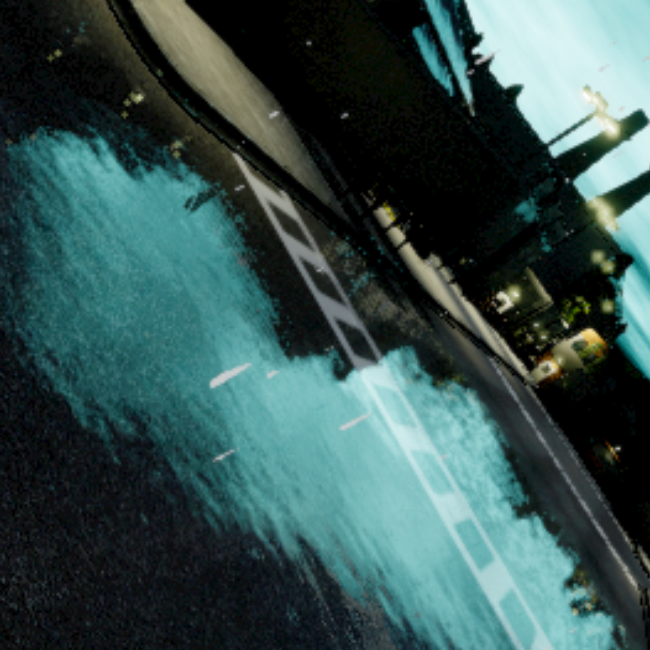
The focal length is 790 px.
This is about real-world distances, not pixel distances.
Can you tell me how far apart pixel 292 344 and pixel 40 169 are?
4.94 m

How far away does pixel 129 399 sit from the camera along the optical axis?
595 cm

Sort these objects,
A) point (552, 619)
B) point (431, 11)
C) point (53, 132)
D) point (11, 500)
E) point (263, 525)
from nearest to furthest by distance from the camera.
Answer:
point (11, 500) < point (263, 525) < point (53, 132) < point (552, 619) < point (431, 11)

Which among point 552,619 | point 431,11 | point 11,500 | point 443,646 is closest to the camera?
point 11,500

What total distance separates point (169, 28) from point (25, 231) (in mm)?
10688

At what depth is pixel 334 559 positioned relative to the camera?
782 cm

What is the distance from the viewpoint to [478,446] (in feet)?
71.1

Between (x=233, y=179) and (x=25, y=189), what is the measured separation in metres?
7.72

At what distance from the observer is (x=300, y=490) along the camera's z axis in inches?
318

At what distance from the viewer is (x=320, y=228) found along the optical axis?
63.8ft

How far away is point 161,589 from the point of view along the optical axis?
4.86 metres

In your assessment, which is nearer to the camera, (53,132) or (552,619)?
(53,132)

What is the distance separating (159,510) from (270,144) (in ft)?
45.9

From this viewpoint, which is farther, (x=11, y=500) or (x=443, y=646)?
(x=443, y=646)

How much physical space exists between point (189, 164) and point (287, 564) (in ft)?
22.9

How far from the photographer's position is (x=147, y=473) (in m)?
5.54

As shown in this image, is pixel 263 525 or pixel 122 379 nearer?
pixel 122 379

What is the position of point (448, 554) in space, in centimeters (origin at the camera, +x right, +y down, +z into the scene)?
(177, 346, 1201)

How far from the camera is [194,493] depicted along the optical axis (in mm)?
6005

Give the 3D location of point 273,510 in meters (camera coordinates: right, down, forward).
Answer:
(-0.51, 1.71, 7.17)

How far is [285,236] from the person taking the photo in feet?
49.7

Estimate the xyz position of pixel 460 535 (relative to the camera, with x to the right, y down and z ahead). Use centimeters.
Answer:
(219, 356, 1354)

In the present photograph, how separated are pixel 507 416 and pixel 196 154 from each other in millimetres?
25228
